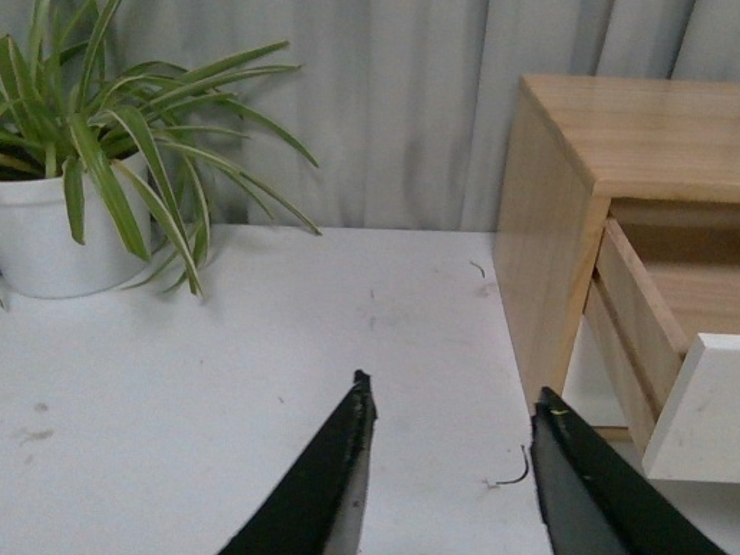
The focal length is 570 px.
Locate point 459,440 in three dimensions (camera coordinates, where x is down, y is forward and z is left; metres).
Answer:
(0.123, 0.431, -0.068)

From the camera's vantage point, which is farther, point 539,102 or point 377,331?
point 377,331

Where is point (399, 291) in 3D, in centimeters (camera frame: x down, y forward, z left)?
(1.5, 59.8, -3.1)

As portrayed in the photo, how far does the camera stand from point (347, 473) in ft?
0.249

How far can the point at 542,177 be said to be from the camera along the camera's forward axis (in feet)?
1.424

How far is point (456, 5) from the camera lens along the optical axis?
0.552m

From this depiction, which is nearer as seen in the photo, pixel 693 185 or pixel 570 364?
pixel 693 185

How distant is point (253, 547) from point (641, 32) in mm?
620

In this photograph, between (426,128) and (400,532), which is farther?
(426,128)

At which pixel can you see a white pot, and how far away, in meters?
(42, 234), 0.519 meters

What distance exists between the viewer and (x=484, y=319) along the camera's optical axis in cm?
56.2

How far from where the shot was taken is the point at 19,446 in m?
0.424

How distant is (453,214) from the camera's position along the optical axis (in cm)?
69.2

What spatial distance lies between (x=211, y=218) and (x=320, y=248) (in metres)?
0.150

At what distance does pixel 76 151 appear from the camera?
0.522m

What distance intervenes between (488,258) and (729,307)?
1.039 feet

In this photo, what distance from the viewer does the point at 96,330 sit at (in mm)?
536

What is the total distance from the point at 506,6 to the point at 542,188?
0.217 meters
